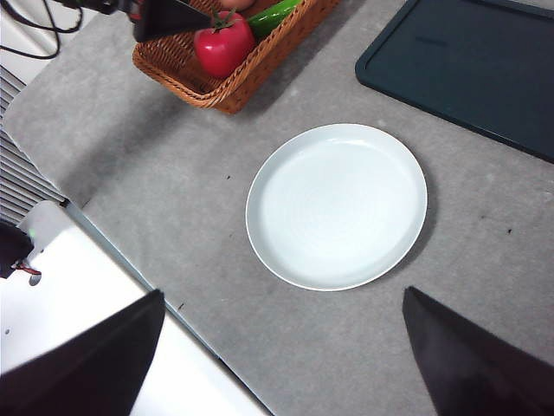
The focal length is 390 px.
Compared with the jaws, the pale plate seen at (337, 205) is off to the right.
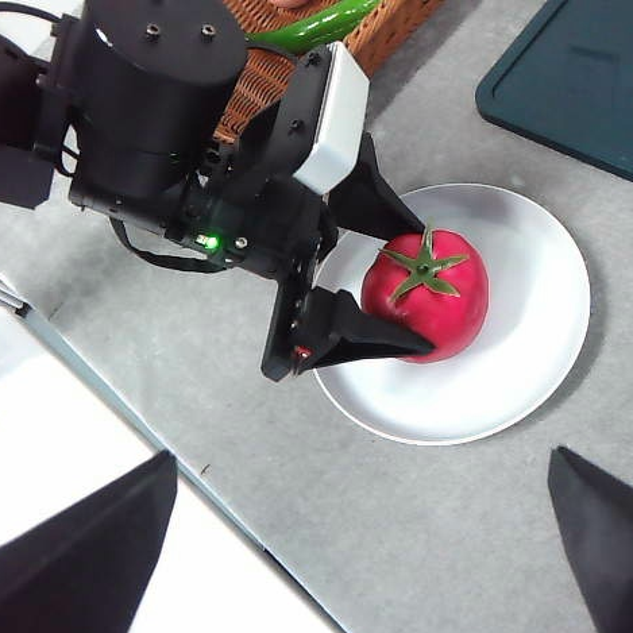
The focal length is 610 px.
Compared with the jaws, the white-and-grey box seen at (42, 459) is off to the left.
